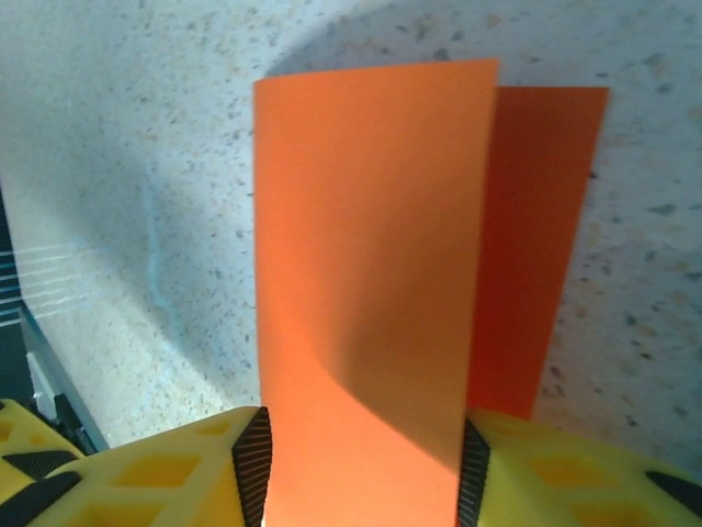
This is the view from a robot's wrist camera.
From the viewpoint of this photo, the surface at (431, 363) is 9.5 centimeters away.
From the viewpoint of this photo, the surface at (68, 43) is 25.2 centimeters away.
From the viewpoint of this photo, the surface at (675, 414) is 7.3 centimeters away.
